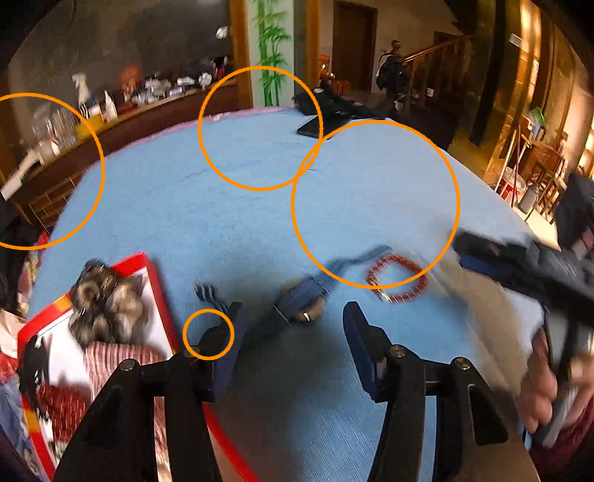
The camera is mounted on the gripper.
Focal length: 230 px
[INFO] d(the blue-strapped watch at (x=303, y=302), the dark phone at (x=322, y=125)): 416 mm.
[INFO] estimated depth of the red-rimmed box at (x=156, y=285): 191 mm.
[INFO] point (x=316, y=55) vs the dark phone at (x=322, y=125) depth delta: 132 mm.
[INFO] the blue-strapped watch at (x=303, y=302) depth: 192 mm.
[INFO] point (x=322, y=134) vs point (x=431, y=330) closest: Point (x=431, y=330).
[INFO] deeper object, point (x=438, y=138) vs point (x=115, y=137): Point (x=438, y=138).
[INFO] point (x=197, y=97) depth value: 565 mm.
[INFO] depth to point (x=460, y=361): 63 mm.
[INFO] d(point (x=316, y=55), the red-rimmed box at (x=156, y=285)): 846 mm.
